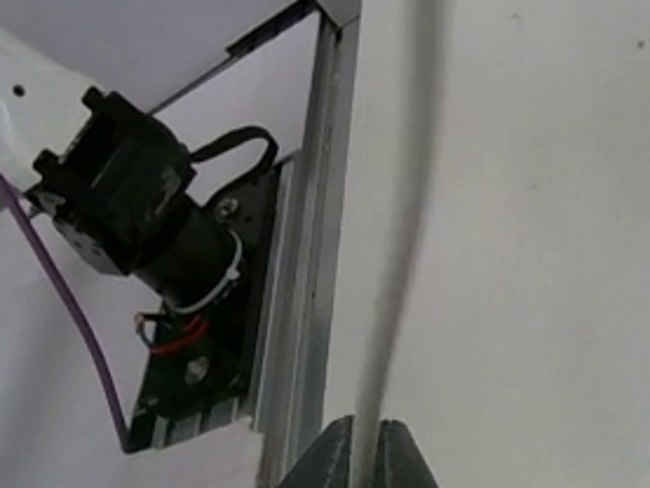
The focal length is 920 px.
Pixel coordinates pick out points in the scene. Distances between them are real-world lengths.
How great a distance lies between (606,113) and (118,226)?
0.280 m

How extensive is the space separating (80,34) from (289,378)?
0.480 m

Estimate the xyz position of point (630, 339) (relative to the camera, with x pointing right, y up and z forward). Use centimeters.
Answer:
(13.3, -4.1, 38.8)

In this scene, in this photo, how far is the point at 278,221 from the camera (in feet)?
2.109

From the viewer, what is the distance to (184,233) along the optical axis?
58.7cm

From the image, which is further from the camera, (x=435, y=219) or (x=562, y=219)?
(x=435, y=219)

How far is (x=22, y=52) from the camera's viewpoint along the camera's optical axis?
529 mm

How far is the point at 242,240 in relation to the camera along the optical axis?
2.096 feet

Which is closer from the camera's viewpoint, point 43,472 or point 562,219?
point 562,219

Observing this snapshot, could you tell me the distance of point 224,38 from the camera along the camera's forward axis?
87.0 centimetres

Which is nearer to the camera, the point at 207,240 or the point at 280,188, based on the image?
the point at 207,240

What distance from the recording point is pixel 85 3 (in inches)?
33.75

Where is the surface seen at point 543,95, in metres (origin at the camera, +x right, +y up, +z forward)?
(0.128, 0.087, 0.541)

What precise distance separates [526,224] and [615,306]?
0.087m

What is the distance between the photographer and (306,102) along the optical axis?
2.388 feet

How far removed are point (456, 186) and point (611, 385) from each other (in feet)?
0.626

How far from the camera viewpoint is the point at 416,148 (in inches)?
22.02

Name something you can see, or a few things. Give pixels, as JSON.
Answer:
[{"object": "cable", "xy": [421, 90]}]
